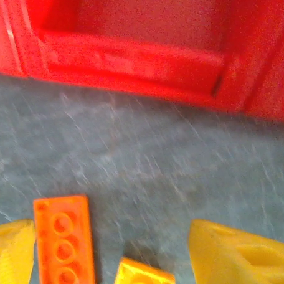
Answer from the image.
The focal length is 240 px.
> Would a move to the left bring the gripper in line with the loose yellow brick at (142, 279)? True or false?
false
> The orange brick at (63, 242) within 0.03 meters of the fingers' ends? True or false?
false
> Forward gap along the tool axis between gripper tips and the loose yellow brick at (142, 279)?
2.0 centimeters
